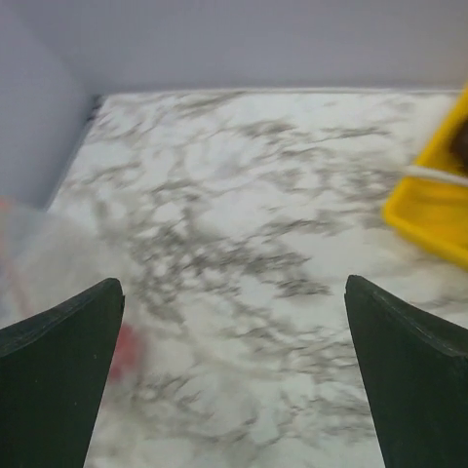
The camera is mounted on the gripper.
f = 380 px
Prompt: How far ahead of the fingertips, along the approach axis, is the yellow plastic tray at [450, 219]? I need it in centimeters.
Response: That'd be 23.5 centimeters.

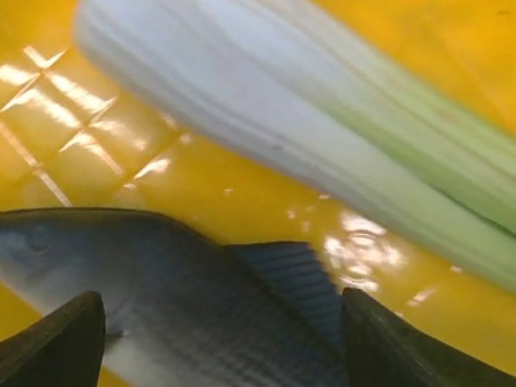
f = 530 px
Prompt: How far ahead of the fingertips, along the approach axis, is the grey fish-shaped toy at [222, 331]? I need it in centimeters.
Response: That'd be 0.9 centimeters.

